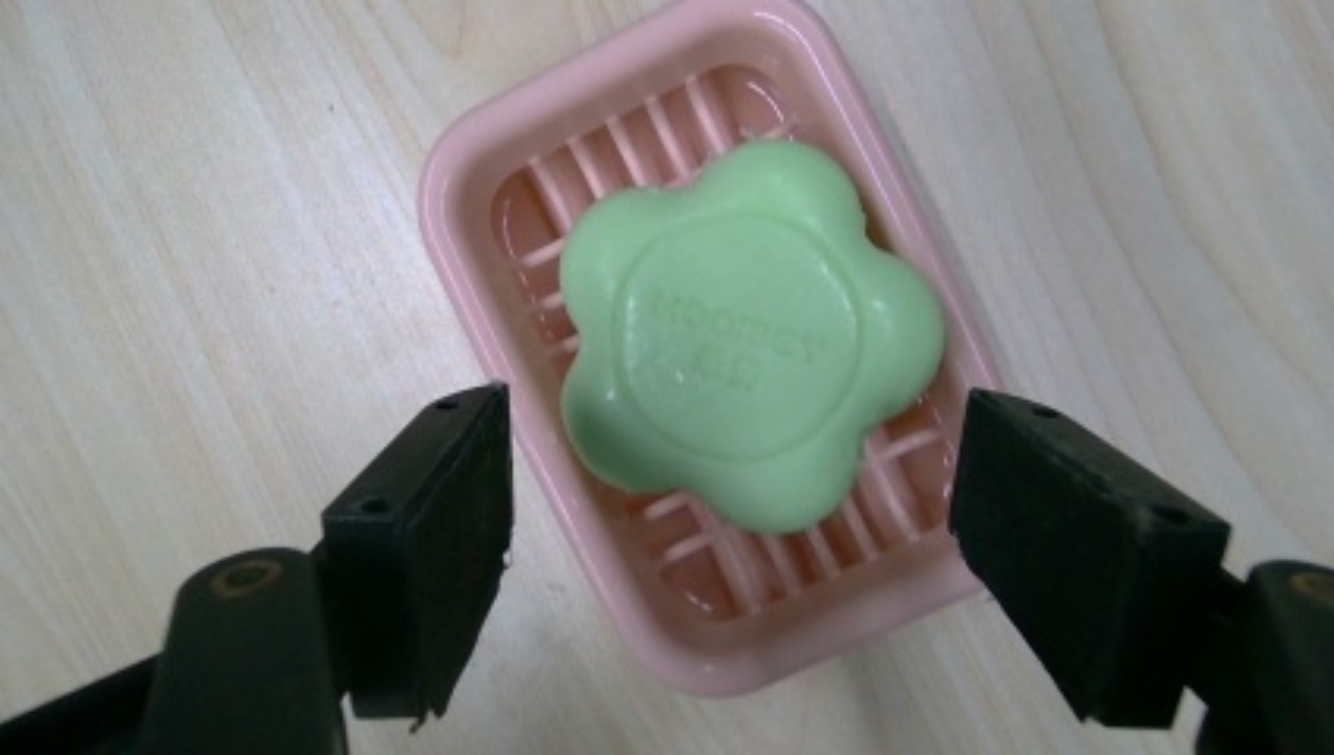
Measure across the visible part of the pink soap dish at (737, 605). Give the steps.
Physical span ~ 12.1 cm
Opposite edges: (590, 50), (867, 636)
Span in pixels = sqrt((867 - 590)**2 + (636 - 50)**2) = 648 px
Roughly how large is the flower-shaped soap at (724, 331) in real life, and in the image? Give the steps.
Physical span ~ 6.0 cm
Opposite edges: (622, 193), (845, 493)
Span in pixels = sqrt((845 - 622)**2 + (493 - 193)**2) = 374 px
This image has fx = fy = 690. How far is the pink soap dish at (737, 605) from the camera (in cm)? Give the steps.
Distance = focal length * physical span / span in pixels = 690 * 12.1 / 648 = 12.9 cm
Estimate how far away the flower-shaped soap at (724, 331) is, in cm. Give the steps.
Distance = focal length * physical span / span in pixels = 690 * 6.0 / 374 = 11.1 cm
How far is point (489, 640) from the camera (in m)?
0.167
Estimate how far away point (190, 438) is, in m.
0.170
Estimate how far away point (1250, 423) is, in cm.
15.1
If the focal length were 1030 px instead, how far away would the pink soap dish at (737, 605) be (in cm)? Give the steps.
Distance = focal length * physical span / span in pixels = 1030 * 12.1 / 648 = 19.2 cm
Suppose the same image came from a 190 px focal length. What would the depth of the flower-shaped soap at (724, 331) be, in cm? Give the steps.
Distance = focal length * physical span / span in pixels = 190 * 6.0 / 374 = 3.0 cm
